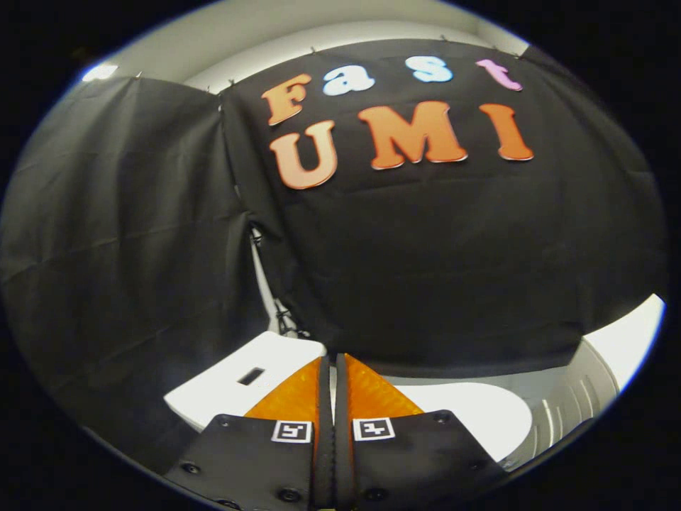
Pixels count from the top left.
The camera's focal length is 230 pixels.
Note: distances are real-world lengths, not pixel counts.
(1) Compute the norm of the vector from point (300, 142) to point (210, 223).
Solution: 25.6 in
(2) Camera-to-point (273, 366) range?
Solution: 19.6 in
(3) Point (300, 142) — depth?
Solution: 39.6 in
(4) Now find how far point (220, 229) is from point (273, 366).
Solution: 34.2 in
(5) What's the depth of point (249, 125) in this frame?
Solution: 42.0 in
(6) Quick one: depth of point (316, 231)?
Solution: 46.0 in
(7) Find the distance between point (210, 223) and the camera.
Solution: 39.5 in
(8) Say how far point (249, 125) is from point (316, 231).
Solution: 33.6 in
